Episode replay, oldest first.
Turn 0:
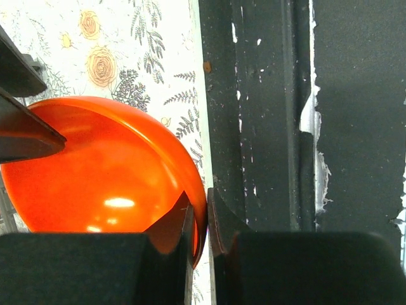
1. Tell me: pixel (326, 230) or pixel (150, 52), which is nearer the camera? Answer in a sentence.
It looks like pixel (326, 230) is nearer.
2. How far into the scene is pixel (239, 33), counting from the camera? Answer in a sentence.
The depth is 21.4 cm.
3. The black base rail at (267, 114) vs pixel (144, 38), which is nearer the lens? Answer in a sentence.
The black base rail at (267, 114) is closer.
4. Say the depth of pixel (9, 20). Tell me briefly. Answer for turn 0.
About 32.3 cm from the camera.
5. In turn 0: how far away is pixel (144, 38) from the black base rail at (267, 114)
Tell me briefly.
Roughly 13.4 cm in a straight line.
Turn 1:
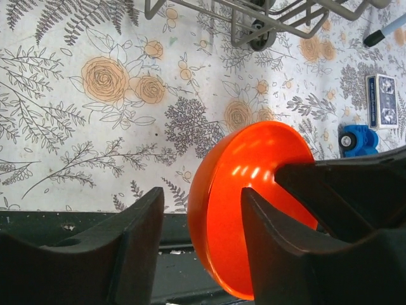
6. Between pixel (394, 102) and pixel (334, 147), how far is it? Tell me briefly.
Straight line: 17.1 cm.
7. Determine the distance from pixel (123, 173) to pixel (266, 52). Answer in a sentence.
It's about 22.9 cm.
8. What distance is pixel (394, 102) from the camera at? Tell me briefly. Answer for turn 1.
About 46.5 cm from the camera.
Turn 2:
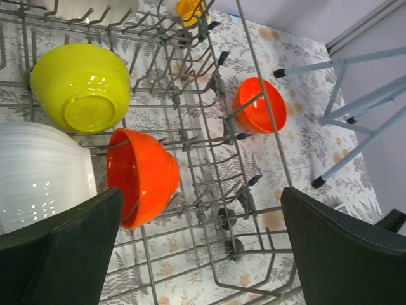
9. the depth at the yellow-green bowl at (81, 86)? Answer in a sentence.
I'd say 28.6 cm.
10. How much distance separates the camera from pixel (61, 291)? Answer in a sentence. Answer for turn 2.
The depth is 8.6 cm.
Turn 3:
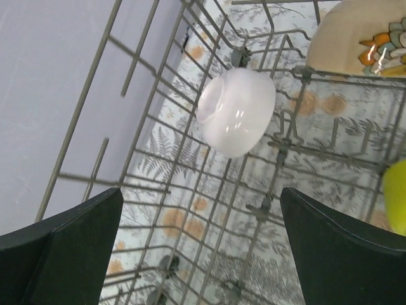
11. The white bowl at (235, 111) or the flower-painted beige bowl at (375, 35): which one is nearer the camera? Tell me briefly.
The flower-painted beige bowl, by the look of it.
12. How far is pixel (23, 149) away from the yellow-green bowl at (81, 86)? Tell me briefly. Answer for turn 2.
10.3 cm or so.
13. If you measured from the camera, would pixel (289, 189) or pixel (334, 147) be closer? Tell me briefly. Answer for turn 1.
Closer: pixel (289, 189)
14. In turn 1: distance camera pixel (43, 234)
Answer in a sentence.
The depth is 21.1 cm.
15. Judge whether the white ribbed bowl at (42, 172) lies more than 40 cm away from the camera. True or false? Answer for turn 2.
False.
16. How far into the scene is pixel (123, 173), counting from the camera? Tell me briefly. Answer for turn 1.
Approximately 24.2 cm.
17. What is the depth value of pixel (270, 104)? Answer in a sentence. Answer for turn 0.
It's roughly 21.6 cm from the lens.
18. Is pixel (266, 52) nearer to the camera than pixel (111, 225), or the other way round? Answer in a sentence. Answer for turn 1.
It's pixel (111, 225).
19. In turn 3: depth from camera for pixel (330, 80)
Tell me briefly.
About 36.8 cm.
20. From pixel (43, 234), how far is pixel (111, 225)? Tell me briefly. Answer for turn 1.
15.8 cm
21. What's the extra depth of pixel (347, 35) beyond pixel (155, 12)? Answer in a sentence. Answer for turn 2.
My estimate is 27.0 cm.
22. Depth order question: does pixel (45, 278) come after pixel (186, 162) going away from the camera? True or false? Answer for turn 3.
False.
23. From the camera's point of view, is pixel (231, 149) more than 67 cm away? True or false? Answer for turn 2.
False.
